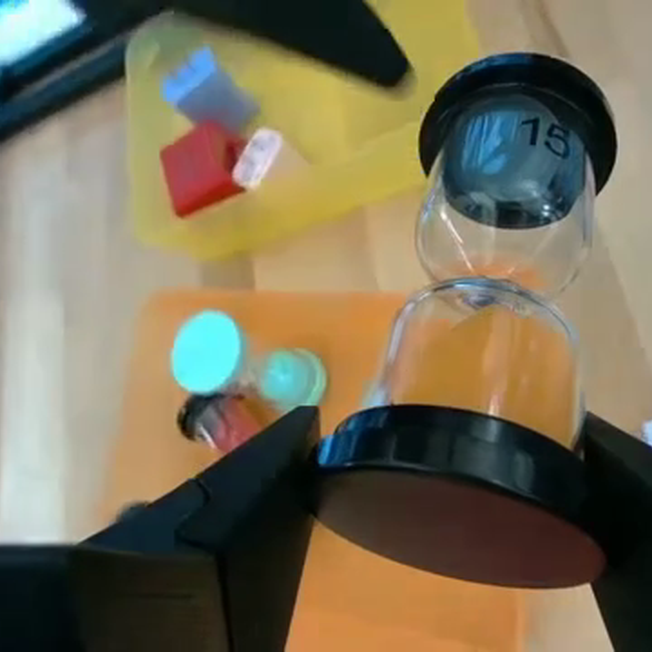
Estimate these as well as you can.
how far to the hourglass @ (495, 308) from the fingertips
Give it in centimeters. Around 2.9 centimeters to the hourglass @ (495, 308).
